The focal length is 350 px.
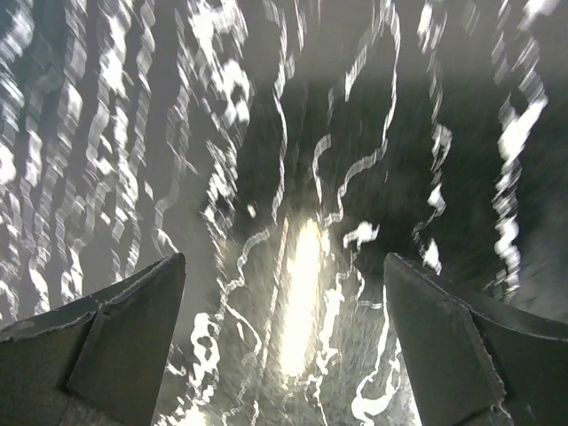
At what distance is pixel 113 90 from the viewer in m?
0.308

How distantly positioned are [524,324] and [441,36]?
179 millimetres

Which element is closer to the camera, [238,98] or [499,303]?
[499,303]

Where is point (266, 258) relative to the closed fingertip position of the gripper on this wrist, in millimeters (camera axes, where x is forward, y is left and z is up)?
(95, 13, -10)

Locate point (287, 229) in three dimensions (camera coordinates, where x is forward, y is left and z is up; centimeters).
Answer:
(23.7, 0.0, -0.9)

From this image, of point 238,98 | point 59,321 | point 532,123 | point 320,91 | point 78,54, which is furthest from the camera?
point 78,54

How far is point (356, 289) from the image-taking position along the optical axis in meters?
0.218

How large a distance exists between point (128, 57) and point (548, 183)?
12.71 inches

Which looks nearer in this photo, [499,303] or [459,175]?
[499,303]

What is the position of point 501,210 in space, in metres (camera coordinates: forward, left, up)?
(0.184, -0.114, 0.003)

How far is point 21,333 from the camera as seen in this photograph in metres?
0.068

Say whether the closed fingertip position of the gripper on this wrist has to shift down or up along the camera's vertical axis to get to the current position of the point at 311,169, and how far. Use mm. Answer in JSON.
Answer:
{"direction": "up", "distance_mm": 50}

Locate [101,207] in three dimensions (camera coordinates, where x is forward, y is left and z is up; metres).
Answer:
(0.315, 0.170, 0.009)

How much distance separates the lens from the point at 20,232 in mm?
370

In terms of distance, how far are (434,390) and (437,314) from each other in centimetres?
2.4

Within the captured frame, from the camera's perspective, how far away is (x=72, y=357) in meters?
0.072

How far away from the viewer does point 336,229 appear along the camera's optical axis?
22.3 cm

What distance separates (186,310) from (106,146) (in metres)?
0.165

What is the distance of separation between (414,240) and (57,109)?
354mm

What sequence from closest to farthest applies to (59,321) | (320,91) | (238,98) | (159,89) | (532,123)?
(59,321) → (532,123) → (320,91) → (238,98) → (159,89)

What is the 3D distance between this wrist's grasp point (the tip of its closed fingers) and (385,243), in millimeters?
86

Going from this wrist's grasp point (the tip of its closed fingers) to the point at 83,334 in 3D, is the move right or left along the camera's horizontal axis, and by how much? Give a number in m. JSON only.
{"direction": "left", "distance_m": 0.043}

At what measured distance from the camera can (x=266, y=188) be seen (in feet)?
0.800

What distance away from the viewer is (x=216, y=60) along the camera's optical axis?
0.855 feet

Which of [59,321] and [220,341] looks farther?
[220,341]

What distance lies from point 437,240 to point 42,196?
0.374 m

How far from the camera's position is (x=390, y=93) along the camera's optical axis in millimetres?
208
